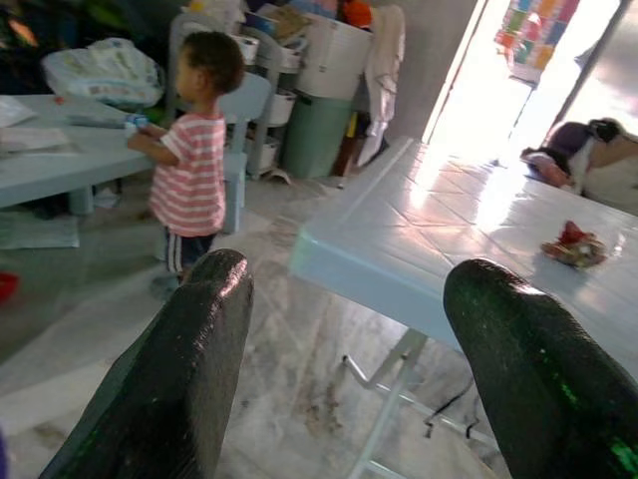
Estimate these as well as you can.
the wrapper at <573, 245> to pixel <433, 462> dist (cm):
79.2
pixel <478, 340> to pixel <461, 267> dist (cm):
2.3
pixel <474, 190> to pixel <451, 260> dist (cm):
34.5
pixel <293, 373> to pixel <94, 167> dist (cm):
75.1
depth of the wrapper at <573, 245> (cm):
50.3
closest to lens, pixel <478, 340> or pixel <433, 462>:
pixel <478, 340>
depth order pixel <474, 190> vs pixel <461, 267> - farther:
pixel <474, 190>
